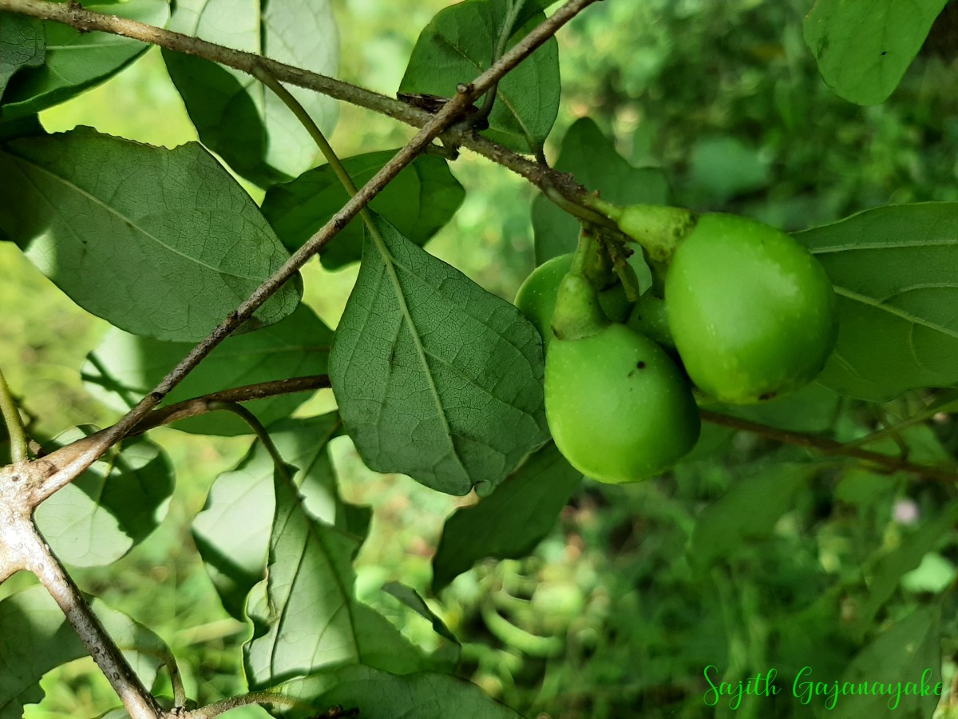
**Camera distance of the green calyx near (650,225)? Report lengths in centimetres. Just the number.**
13.4

**Actual length of the green calyx near (650,225), please. Report lengths in centimetres. Just the number.**
1.1

**Quick check: width of the green calyx near (650,225)? Report lengths in centimetres. Just the number.**
0.5

